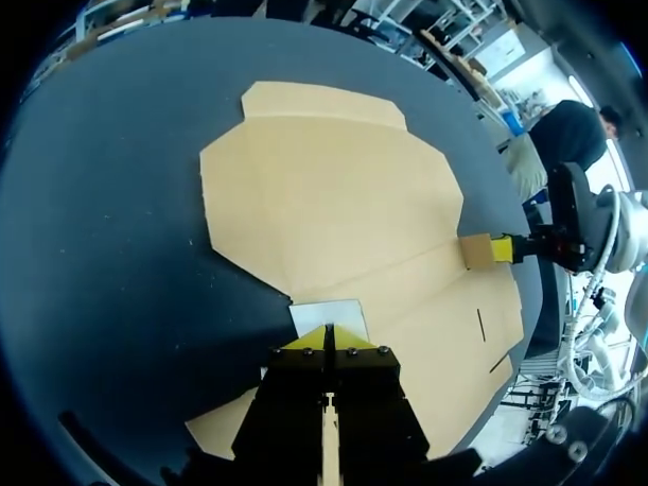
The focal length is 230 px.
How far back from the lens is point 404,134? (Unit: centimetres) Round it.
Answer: 23
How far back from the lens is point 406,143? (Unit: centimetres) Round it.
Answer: 22
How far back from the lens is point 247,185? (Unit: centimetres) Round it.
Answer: 14
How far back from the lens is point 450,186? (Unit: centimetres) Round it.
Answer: 24
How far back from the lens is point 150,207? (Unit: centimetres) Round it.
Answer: 10
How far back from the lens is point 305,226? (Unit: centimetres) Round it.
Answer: 14
